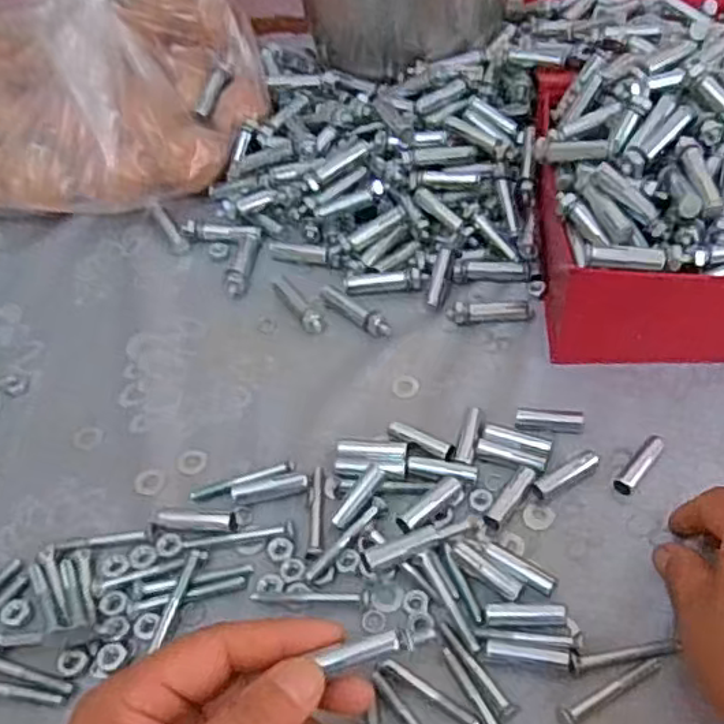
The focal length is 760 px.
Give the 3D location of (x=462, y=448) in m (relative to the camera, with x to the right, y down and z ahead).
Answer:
(0.058, 0.050, 0.416)

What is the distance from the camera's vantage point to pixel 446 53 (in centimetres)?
59.2

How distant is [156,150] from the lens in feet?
1.809

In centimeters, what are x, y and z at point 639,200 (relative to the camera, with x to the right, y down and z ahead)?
(15.7, -8.8, 41.6)

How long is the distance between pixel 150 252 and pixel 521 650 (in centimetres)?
37.1

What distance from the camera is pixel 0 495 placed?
17.22 inches

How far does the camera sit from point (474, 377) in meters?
0.458

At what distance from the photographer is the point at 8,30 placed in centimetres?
57.6

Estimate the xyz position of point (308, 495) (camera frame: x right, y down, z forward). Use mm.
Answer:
(-26, 73, 409)

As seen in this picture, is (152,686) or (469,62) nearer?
(152,686)

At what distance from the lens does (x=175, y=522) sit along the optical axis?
40.9 centimetres

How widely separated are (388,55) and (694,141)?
0.882 feet

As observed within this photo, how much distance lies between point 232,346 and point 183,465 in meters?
0.089

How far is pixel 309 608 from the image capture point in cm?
36.8

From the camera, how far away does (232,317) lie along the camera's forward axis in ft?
1.668

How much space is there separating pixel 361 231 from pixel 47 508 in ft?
0.838

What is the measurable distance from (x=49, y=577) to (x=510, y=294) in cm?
31.3

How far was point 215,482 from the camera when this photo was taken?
423mm

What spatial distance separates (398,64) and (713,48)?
0.791 ft
